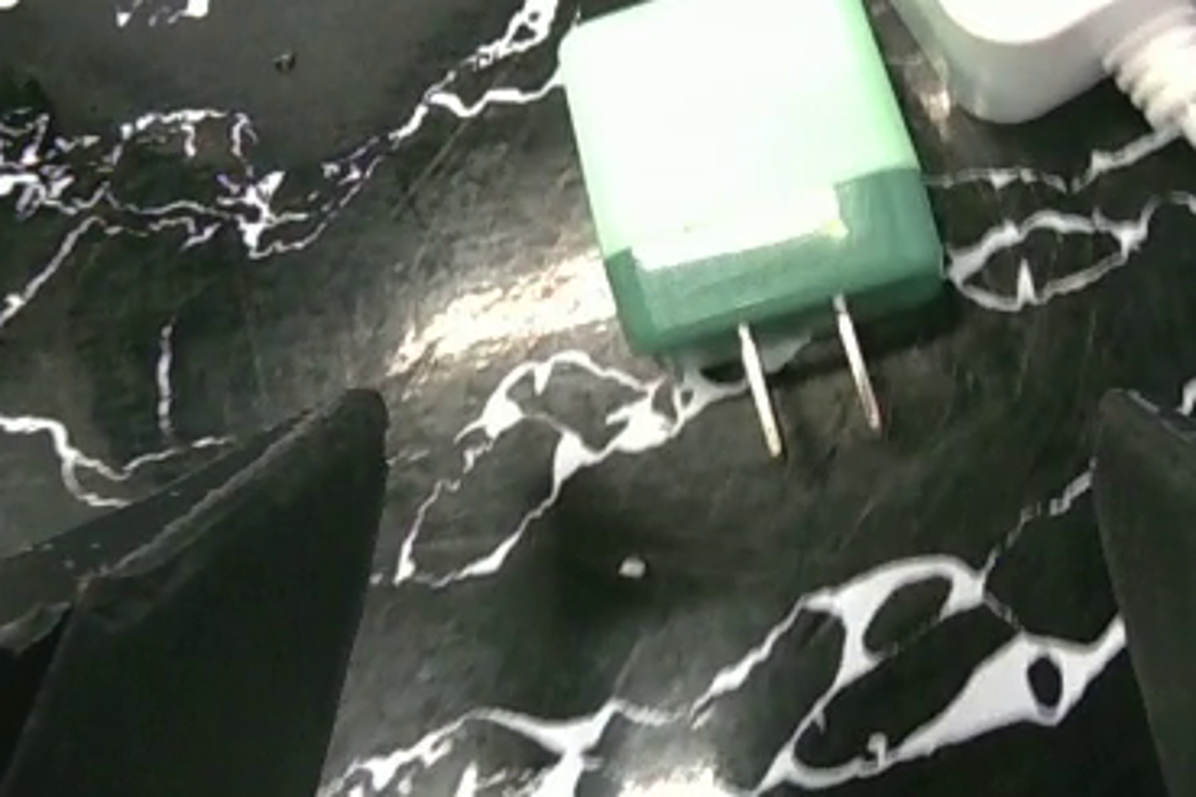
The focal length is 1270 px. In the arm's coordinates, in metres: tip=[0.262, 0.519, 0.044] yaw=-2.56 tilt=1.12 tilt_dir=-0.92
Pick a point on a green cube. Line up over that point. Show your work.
Green cube: at (753, 179)
Where the gripper would land: (762, 448)
Error right in the image ≈ 0.003 m
Error up in the image ≈ 0.029 m
Image right, in the arm's axes = (cos(yaw), sin(yaw)) = (cos(-2.56), sin(-2.56)) = (-0.836, -0.549)
Image up, in the arm's axes = (-sin(yaw), cos(yaw)) = (0.549, -0.836)
Move = error right * image right + error up * image up = 0.003 * (-0.836, -0.549) + 0.029 * (0.549, -0.836) = (0.013, -0.026) m
Goal = tip + move = (0.262, 0.519) + (0.013, -0.026) = (0.275, 0.493) m
Distance to move = sqrt(0.013^2 + (-0.026)^2) = 0.029 m
Lined up already (within 0.02 m)? 0.029 >= 0.02, so no
